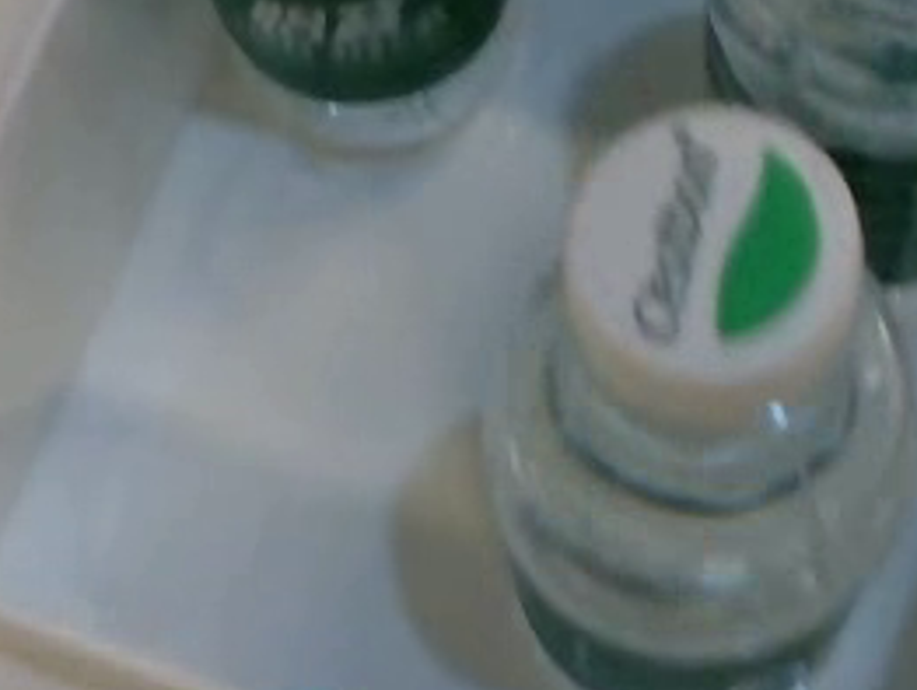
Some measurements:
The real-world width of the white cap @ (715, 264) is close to 0.032 m.
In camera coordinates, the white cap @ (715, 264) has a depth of 0.229 m.
